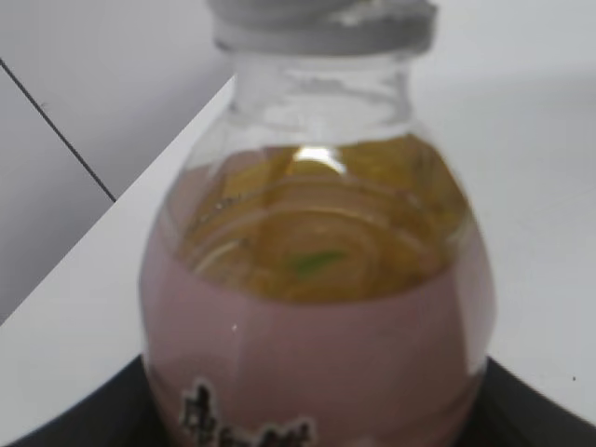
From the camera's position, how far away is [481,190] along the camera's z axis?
0.296 m

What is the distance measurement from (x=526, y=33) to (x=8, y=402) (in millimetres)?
494

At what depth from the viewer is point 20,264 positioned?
45.9cm

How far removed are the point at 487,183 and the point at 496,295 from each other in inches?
3.39

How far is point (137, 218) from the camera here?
423 millimetres

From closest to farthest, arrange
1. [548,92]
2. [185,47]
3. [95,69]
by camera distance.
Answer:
[548,92] < [95,69] < [185,47]

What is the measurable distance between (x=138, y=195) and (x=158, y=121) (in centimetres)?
15.5

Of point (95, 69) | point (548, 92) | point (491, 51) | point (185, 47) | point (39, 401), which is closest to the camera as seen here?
point (39, 401)

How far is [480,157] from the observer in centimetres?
31.7

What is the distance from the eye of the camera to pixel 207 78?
24.71 inches

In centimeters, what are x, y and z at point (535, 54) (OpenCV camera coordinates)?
(19.5, -12.6, 37.9)

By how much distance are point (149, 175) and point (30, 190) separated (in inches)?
4.53

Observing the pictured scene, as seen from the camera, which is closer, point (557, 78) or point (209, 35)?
point (557, 78)

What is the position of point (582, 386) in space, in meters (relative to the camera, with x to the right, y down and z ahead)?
(0.121, 0.076, 0.196)

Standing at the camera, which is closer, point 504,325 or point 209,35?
point 504,325

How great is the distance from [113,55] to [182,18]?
4.38 inches

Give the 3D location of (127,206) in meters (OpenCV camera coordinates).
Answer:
(-0.166, -0.002, 0.447)

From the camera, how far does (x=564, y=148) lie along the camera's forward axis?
0.969 ft

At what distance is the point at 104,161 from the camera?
52.6 centimetres

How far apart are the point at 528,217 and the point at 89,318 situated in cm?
30.5

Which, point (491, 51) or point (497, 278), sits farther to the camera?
point (491, 51)

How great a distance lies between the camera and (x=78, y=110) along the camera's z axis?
497 mm

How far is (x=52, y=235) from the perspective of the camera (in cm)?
48.3
